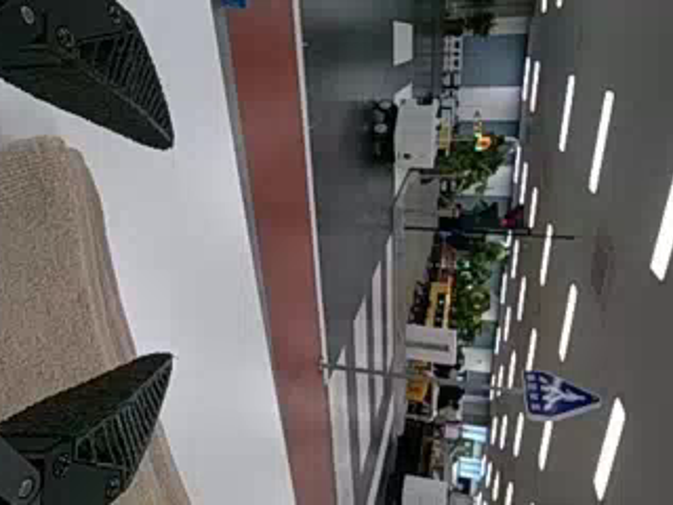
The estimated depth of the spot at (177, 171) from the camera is thirty-nine centimetres.
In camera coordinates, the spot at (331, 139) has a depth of three hundred sixty-three centimetres.
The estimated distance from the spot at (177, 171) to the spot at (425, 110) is four hundred eighty-eight centimetres.
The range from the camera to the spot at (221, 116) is forty-five centimetres.
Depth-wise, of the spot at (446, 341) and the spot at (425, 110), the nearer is the spot at (425, 110).
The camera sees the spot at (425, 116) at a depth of four hundred ninety-one centimetres.
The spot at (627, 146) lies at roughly four hundred eighty centimetres from the camera.
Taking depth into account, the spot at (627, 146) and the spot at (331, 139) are three hundred forty centimetres apart.
